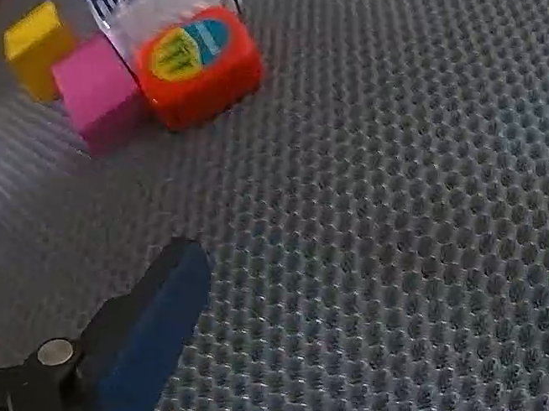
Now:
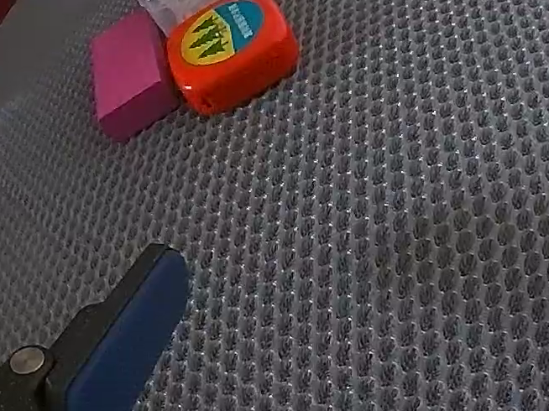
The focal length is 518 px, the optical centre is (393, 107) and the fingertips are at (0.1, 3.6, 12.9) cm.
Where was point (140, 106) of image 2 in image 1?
[112, 121]
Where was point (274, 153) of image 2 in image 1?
[242, 166]
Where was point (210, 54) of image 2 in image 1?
[178, 70]
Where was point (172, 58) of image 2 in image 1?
[142, 73]
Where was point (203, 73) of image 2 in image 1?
[173, 88]
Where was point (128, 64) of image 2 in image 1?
[99, 79]
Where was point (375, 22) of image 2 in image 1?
[336, 39]
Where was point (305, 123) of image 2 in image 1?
[271, 136]
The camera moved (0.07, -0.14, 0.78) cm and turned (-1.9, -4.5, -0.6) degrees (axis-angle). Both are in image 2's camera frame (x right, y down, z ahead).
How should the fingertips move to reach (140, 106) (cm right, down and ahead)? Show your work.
In image 1: (112, 121)
Lens distortion: too large to triangulate
Depth ≈ 17.4 cm
Right of the camera ≈ -9.3 cm
Down from the camera ≈ 0.0 cm
From the fingertips = (right, down, depth) - fingertips = (-9.3, 0.0, 17.4) - (0.1, 3.6, 12.9) = (-9.4, -3.6, 4.5) cm
Would the fingertips close on that exact spot? no
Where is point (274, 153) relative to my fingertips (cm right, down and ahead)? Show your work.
In image 1: (242, 166)
Lens distortion: too large to triangulate
Depth ≈ 15.9 cm
Right of the camera = (x - centre x) * depth / focal length = (274 - 393) * 15.9 / 518 = -3.7 cm
Down from the camera = (y - centre y) * depth / focal length = (153 - 107) * 15.9 / 518 = 1.4 cm
From the fingertips = (right, down, depth) - fingertips = (-3.7, 1.4, 15.9) - (0.1, 3.6, 12.9) = (-3.8, -2.2, 3.0) cm
Would the fingertips close on that exact spot? no
